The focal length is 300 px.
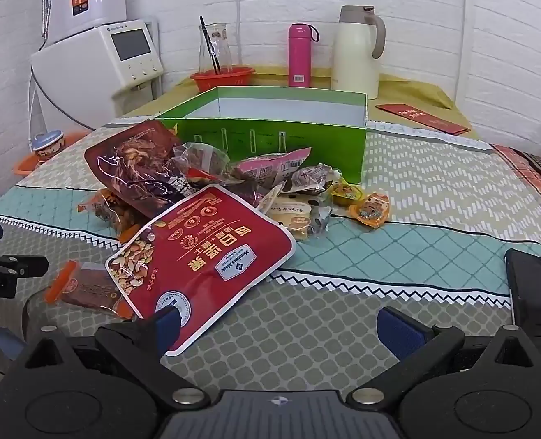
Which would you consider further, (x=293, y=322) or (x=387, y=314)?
(x=293, y=322)

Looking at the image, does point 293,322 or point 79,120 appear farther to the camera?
point 79,120

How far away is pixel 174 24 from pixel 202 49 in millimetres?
237

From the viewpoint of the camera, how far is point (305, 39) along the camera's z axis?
2.405 feet

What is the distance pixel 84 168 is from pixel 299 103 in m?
0.39

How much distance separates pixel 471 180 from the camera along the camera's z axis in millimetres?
367

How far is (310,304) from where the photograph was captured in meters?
0.21

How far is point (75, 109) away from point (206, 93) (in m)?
0.65

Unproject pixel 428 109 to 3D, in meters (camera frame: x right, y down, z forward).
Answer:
(0.410, -0.292, 0.689)

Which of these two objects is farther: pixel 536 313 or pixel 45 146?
pixel 45 146

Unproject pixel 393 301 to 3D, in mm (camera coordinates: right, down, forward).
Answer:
(93, 61, 212)

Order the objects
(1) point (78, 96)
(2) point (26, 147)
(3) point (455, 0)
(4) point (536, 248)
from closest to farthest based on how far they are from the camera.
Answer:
(4) point (536, 248) < (3) point (455, 0) < (1) point (78, 96) < (2) point (26, 147)

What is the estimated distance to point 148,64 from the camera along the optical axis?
851 millimetres

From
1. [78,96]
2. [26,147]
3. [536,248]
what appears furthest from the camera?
[26,147]

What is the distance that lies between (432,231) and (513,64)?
0.83 meters

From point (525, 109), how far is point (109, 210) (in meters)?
1.11

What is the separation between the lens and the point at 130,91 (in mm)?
841

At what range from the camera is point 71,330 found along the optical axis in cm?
19.0

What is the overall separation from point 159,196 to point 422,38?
841mm

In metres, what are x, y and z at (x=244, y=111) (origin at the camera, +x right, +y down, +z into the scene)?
(-0.049, -0.204, 0.554)

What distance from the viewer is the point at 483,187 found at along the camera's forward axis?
35.1cm

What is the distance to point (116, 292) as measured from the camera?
218 mm

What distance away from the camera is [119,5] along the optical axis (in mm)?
714
